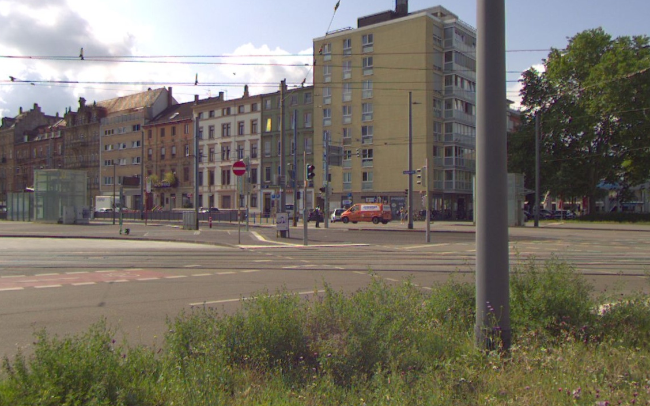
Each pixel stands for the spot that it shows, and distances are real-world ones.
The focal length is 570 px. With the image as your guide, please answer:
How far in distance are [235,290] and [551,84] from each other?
63187mm

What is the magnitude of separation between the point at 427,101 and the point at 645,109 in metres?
20.5

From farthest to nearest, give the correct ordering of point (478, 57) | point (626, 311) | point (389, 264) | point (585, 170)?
point (585, 170), point (389, 264), point (626, 311), point (478, 57)

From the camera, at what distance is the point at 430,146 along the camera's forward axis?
233ft

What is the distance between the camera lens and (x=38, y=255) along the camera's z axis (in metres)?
15.2

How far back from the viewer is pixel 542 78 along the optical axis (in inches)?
2751

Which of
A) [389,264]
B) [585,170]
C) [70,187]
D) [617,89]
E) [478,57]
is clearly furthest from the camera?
[585,170]

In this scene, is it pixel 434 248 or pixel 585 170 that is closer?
pixel 434 248

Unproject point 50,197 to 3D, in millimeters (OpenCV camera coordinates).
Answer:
(-21879, -359, 42805)

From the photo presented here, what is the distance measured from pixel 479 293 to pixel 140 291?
6058 millimetres

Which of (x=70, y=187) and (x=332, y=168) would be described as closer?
(x=70, y=187)

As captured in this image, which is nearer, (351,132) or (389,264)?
(389,264)

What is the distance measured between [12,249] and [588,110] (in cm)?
5861

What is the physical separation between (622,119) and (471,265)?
6192cm

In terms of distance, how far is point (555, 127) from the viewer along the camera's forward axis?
211 feet

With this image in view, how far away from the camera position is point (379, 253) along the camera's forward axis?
1774cm

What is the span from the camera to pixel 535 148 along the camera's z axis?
67.4m

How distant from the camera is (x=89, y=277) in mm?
10917

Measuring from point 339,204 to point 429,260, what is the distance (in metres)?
45.5

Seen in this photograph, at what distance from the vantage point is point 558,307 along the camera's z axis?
6.64 m

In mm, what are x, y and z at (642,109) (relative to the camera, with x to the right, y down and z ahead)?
(30119, -8634, 59549)

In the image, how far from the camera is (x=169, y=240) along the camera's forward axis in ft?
73.1

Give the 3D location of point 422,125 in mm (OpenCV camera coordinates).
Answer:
(10785, -8466, 66497)
